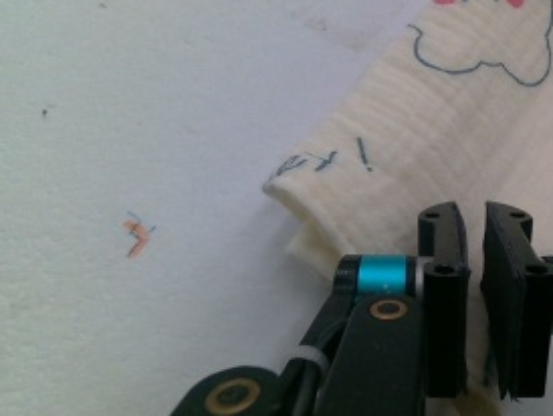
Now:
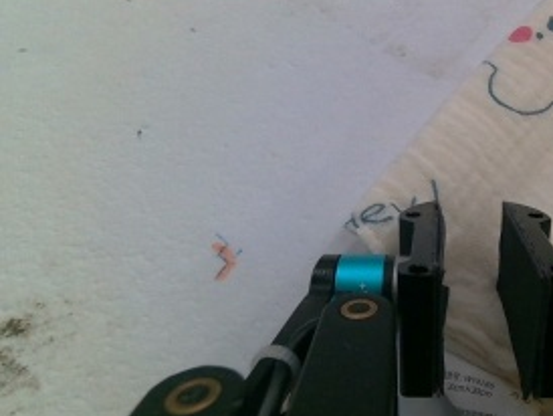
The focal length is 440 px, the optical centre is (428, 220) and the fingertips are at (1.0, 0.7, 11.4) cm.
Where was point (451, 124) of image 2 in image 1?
[377, 88]
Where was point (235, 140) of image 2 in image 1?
[148, 117]
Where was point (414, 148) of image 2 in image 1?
[339, 113]
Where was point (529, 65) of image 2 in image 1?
[455, 27]
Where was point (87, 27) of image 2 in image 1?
out of view
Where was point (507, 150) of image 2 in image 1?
[439, 107]
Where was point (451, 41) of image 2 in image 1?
[373, 14]
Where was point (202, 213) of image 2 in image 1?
[114, 191]
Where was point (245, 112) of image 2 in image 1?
[159, 89]
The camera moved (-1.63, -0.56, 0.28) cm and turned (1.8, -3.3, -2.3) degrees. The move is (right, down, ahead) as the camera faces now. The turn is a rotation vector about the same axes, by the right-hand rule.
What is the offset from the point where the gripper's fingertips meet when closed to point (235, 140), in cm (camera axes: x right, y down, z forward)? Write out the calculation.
Same point in image 1: (148, 117)
Lens distortion: small
With the camera's turn undone = (148, 117) rotated by (-1.8, 3.3, 2.3) degrees = (188, 124)
Disparity in x = 188 − 235 = -47 px
Pixels from centre = 188 − 428 = -240 px
Depth = (focal length × move right − pixels from centre × move ahead) ÷ disparity = (440 × (-1.63) − (-240) × 0.28) ÷ (-47) = (-717.2 − (-67.2)) ÷ (-47) = -650 ÷ (-47) = 13.8 cm
Right of the camera = (x − centre x) × depth ÷ focal length = (235 − 428) × 13.8 ÷ 440 = -6.1 cm
Down from the camera = (y − centre y) × depth ÷ focal length = (140 − 220) × 13.8 ÷ 440 = -2.5 cm
From the fingertips = (right, down, depth) − fingertips = (-6.1, -2.5, 13.8) − (1.0, 0.7, 11.4) = (-7.1, -3.2, 2.4) cm
Between the fingers? no
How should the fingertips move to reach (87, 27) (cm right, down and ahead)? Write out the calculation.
Same point in image 1: out of view, so can't triangulate
Estimated depth ≈ 15.6 cm
Right of the camera = (x − centre x) × depth ÷ focal length = (87 − 428) × 15.6 ÷ 440 = -12.1 cm
Down from the camera = (y − centre y) × depth ÷ focal length = (27 − 220) × 15.6 ÷ 440 = -6.8 cm
From the fingertips = (right, down, depth) − fingertips = (-12.1, -6.8, 15.6) − (1.0, 0.7, 11.4) = (-13.1, -7.5, 4.2) cm
Between the fingers? no
